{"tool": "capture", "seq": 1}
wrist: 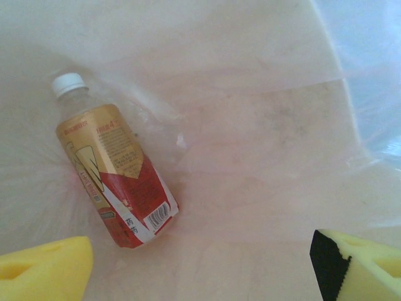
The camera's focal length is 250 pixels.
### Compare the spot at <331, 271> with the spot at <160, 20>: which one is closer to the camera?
The spot at <331, 271>

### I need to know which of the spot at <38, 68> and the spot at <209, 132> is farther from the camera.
The spot at <209, 132>

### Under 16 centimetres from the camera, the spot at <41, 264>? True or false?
True

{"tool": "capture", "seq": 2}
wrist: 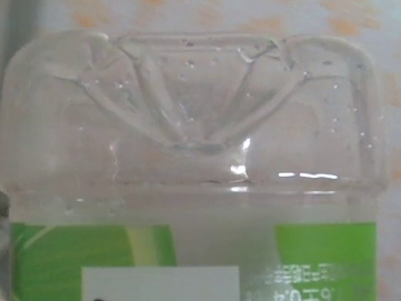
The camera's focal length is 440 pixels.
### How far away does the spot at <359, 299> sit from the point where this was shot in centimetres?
6.0 centimetres

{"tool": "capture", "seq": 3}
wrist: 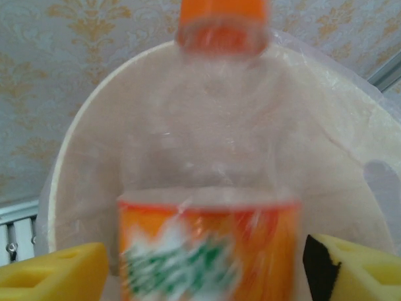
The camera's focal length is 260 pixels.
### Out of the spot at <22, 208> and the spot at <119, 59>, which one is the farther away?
The spot at <22, 208>

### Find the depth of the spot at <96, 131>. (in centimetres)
15.7 centimetres

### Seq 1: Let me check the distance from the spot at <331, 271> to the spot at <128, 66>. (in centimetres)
29.7 centimetres

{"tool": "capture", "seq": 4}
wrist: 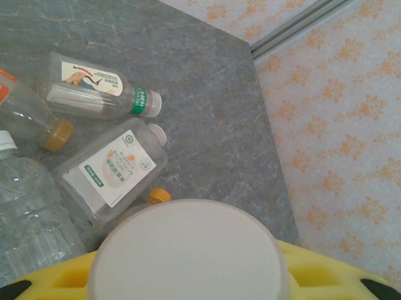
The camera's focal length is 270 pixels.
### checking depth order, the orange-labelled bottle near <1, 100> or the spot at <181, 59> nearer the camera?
The orange-labelled bottle near <1, 100>

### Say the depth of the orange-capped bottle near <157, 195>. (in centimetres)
36.3 centimetres

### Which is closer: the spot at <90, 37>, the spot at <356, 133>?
The spot at <90, 37>

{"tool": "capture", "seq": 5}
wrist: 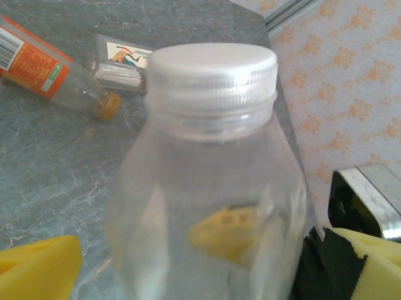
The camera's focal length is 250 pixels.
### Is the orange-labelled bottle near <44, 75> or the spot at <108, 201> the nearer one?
The orange-labelled bottle near <44, 75>

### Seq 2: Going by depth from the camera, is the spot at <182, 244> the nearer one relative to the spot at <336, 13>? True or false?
True

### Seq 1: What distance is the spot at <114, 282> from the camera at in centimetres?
30.0 centimetres

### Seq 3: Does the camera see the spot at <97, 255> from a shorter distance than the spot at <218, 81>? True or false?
True

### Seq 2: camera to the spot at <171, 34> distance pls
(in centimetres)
53.9 centimetres

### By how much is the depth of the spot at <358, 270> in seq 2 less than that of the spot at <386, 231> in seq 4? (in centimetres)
50.0 centimetres

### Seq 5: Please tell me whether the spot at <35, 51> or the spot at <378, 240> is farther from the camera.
The spot at <35, 51>

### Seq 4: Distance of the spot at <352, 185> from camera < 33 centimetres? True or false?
False

